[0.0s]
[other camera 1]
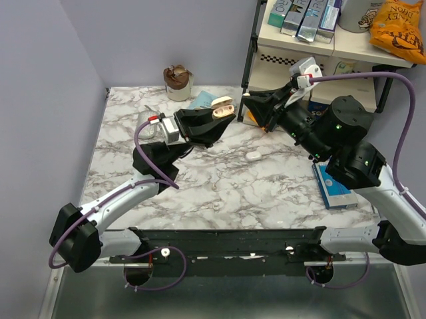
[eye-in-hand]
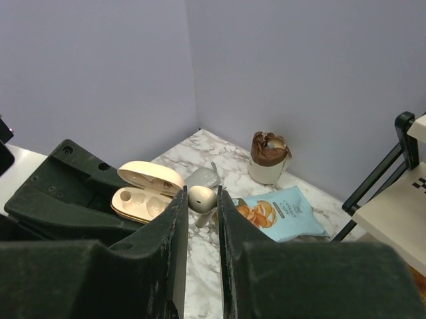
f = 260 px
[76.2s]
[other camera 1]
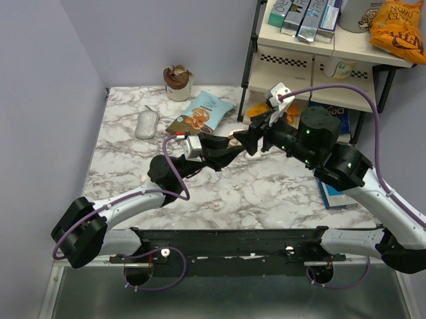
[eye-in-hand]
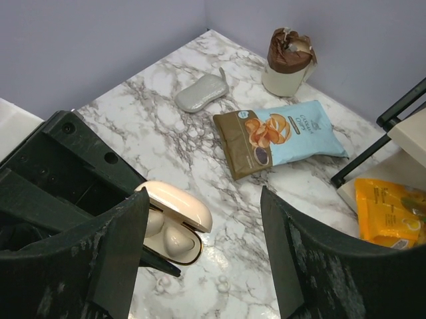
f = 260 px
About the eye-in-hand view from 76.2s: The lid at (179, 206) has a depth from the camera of 15.2cm.
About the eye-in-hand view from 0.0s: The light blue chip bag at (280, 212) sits 70.0cm from the camera.
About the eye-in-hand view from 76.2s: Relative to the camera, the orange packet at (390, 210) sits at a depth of 46.9cm.
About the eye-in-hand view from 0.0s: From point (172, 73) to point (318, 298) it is 92.4cm.
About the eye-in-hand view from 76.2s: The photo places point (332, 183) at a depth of 58.7cm.
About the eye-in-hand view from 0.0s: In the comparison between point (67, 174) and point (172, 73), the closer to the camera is point (67, 174).
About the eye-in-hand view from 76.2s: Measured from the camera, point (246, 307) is 46.6cm away.
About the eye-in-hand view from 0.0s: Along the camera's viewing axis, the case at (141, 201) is 19.3cm out.
